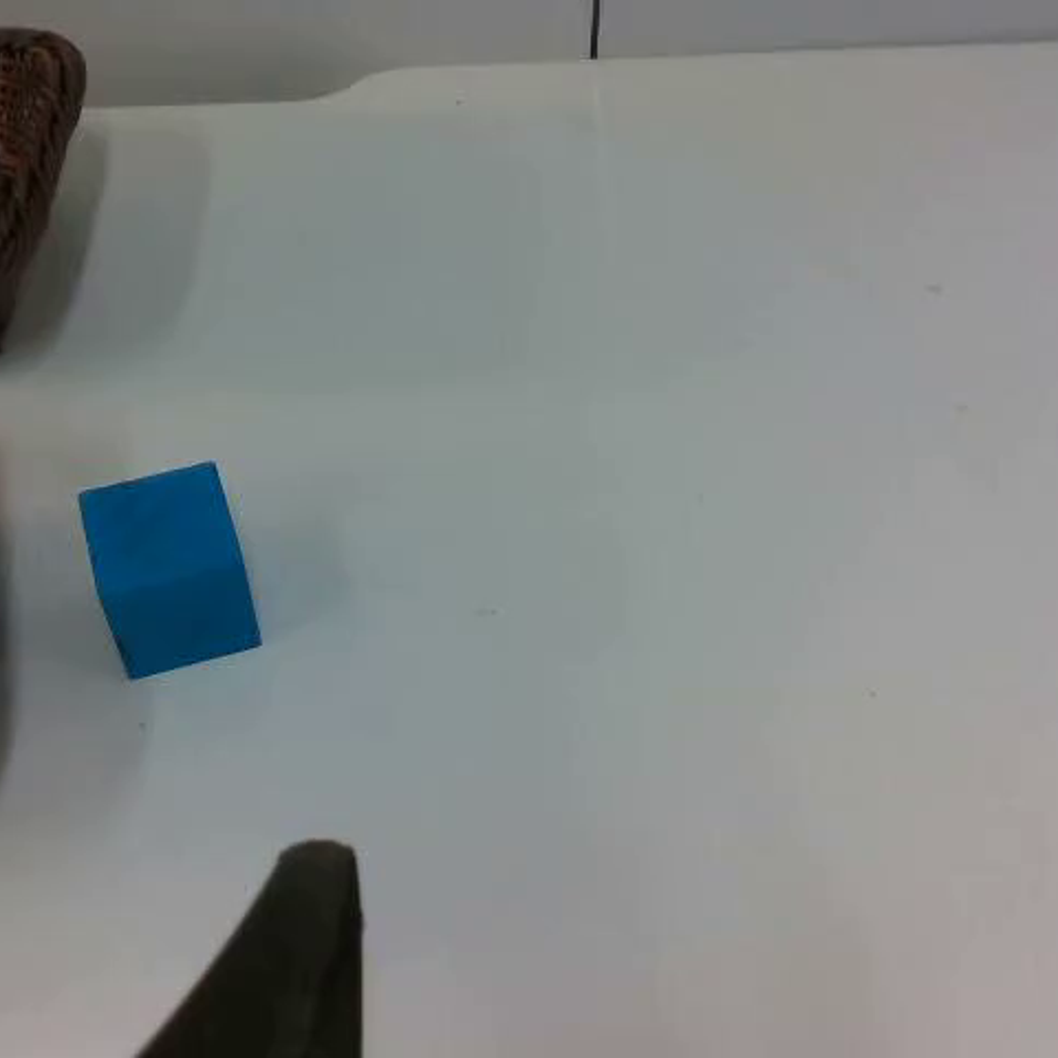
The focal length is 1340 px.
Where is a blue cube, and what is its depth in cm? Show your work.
Location: (164, 549)
Opposite edges: (145, 478), (191, 662)
Apparent size = √((191 − 145)² + (662 − 478)²) = 190 px
Physical size ≈ 6.6 cm
Depth = focal length × physical size ÷ apparent size = 1340 × 6.6 ÷ 190 = 46.5 cm
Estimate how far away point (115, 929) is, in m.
0.414
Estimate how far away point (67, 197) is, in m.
0.665
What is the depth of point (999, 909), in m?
0.407
